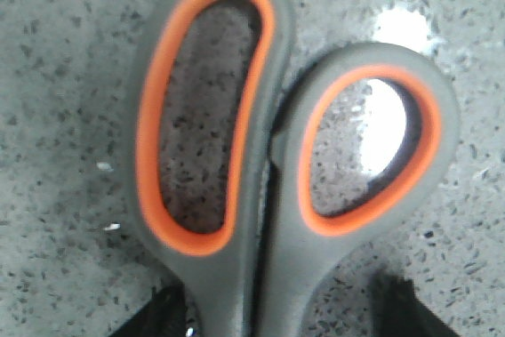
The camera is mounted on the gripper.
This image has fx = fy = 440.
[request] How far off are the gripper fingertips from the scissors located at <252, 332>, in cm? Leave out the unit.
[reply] 1.0
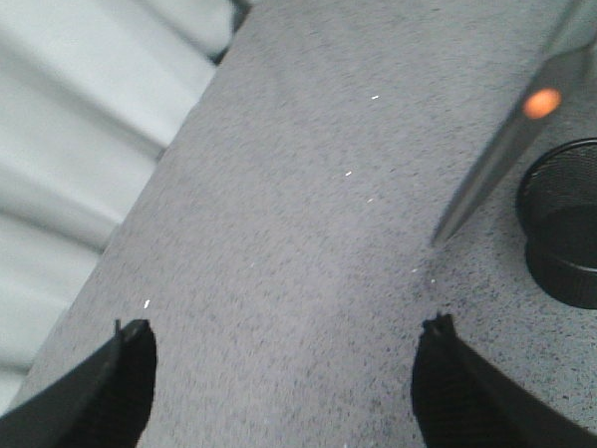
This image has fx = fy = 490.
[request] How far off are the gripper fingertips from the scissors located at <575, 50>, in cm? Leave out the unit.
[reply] 16.0
